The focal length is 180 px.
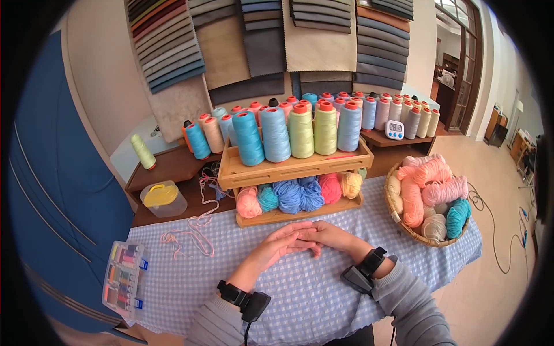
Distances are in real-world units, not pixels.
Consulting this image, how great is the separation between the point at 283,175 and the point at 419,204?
1.123 ft

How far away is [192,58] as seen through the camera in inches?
14.13

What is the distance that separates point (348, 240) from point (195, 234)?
381mm

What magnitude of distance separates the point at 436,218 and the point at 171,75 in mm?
798

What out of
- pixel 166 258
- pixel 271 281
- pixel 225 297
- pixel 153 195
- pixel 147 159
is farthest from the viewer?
pixel 147 159

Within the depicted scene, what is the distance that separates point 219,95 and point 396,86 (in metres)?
0.636

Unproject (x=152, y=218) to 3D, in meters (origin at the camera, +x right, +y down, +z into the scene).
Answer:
(-0.433, 0.137, 0.488)

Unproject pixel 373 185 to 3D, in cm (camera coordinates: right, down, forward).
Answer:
(28.3, 2.0, 47.2)

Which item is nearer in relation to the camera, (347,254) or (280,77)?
(347,254)

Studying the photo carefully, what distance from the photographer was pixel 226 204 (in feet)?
1.620

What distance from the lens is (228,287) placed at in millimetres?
283

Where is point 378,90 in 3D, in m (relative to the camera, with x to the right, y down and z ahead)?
(0.359, -0.319, 0.502)

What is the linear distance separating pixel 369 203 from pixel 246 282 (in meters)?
0.363

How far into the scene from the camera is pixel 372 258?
283mm

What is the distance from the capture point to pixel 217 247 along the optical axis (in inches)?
15.74

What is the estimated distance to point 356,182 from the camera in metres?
0.396

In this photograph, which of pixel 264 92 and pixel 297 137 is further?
pixel 264 92

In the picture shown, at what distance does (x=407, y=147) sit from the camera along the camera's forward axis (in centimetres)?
57.9

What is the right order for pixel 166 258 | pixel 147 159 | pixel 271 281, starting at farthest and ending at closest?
pixel 147 159 > pixel 166 258 > pixel 271 281

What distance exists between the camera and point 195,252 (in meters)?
0.395

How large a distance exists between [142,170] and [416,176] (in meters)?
0.855

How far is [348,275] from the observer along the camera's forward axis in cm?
28.7

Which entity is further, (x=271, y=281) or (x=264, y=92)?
(x=264, y=92)
